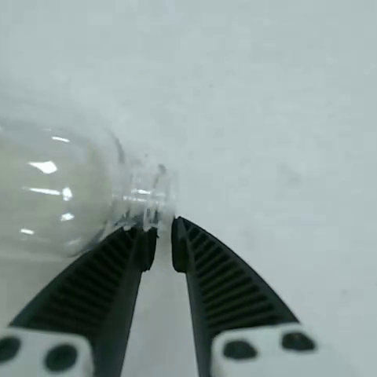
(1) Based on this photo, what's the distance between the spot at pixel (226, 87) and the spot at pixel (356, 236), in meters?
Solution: 0.091 meters
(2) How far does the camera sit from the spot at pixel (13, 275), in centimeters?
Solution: 13.4 centimeters
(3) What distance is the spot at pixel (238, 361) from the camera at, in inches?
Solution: 2.9 inches
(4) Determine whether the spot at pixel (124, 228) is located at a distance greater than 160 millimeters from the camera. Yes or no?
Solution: no
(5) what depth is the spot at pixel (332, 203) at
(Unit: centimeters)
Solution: 15.7 centimeters
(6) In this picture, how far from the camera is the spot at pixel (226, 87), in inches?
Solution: 5.4 inches
